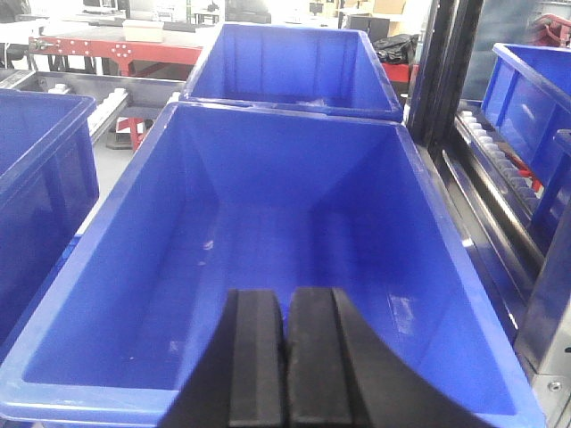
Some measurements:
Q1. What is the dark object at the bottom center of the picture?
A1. The robot's gripper

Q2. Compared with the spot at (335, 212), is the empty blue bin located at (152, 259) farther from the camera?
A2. no

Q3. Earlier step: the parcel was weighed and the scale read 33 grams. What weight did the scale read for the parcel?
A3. 33 grams

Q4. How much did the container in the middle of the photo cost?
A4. Can't tell from the photo

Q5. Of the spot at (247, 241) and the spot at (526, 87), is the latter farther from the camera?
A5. yes

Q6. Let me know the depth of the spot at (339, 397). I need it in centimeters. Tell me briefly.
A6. From the viewpoint of this photo, the spot at (339, 397) is 7.7 centimeters away.

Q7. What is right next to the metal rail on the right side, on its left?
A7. The large empty blue bin is just left of the metal rail.

